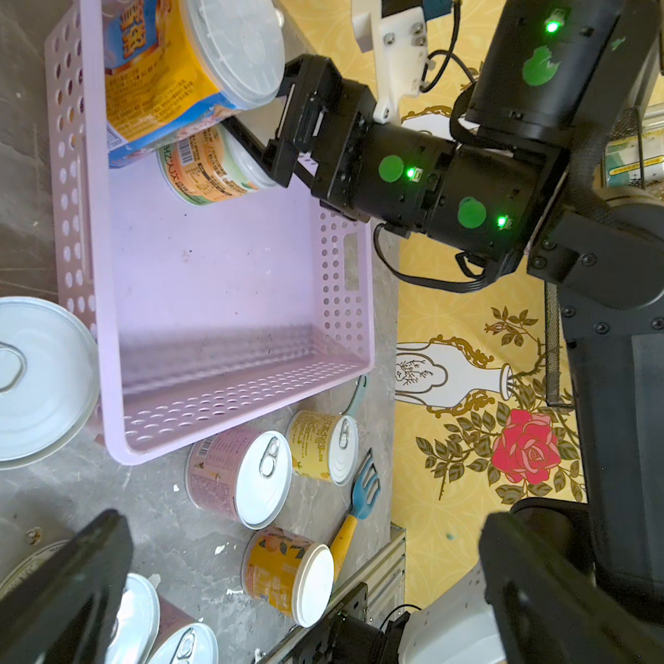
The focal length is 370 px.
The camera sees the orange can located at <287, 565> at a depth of 360 millimetres.
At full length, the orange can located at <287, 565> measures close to 93 millimetres.
